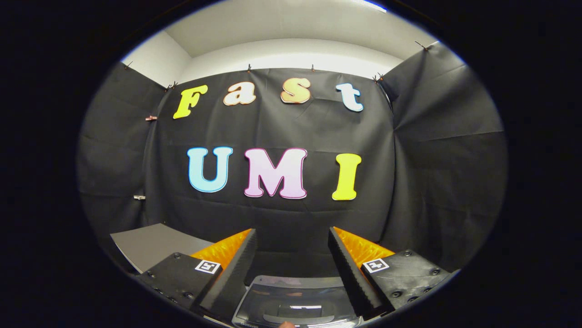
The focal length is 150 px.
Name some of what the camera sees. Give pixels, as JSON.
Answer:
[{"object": "smooth matt white wall", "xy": [291, 49]}]

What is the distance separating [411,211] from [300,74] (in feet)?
4.151

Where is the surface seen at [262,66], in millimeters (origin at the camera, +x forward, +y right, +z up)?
(877, -251, 930)

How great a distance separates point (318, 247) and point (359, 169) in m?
0.600

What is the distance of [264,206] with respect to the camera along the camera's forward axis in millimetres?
810

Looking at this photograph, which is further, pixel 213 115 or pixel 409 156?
pixel 213 115

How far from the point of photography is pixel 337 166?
827mm

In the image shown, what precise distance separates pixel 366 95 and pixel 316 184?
32.23 inches

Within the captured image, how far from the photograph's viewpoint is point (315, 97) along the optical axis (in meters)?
0.859

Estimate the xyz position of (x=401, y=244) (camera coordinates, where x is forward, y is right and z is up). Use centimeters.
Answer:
(61.8, 65.9, -52.0)

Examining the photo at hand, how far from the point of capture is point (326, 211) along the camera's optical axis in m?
0.812

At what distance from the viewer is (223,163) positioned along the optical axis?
815mm

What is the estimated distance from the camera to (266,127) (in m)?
0.837

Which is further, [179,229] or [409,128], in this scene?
[179,229]

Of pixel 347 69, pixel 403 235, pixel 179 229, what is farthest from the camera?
pixel 347 69

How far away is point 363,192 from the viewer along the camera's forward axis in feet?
2.689

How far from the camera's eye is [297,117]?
0.848m

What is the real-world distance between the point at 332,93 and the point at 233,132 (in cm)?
71.2
